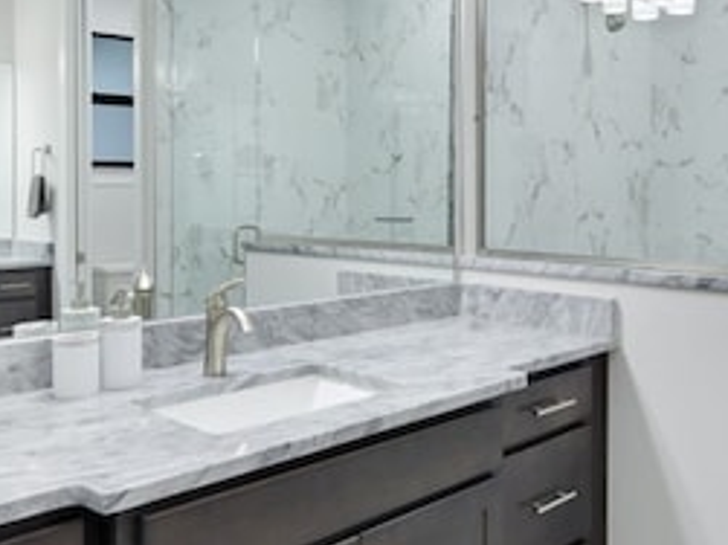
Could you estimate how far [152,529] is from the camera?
125 cm

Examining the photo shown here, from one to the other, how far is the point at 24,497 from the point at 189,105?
3.53ft

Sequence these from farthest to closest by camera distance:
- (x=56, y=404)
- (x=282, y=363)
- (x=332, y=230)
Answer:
1. (x=332, y=230)
2. (x=282, y=363)
3. (x=56, y=404)

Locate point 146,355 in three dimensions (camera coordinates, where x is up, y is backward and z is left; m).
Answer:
(-0.17, -1.89, 0.45)

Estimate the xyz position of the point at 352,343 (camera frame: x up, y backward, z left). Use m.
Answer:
(-0.18, -2.17, 0.02)

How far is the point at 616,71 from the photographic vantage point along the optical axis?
2620mm

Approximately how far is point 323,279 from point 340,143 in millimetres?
403

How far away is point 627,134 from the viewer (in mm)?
2628

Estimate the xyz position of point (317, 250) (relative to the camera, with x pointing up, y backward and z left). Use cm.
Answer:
(7, -229, 11)

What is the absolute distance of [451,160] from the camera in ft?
8.15

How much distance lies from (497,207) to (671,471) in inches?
37.2

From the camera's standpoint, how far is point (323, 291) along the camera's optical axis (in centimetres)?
227

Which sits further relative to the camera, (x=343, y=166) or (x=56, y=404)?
(x=343, y=166)

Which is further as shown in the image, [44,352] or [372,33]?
[372,33]

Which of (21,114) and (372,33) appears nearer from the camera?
(21,114)

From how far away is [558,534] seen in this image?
2038 millimetres

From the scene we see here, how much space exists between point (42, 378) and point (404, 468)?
731mm

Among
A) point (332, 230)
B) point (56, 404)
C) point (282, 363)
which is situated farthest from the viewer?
point (332, 230)

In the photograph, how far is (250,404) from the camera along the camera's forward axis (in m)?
1.84

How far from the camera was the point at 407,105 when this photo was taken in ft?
8.06

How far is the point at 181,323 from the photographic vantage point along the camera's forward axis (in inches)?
76.4

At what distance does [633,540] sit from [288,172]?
4.41 ft

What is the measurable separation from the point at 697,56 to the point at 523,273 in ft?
2.86
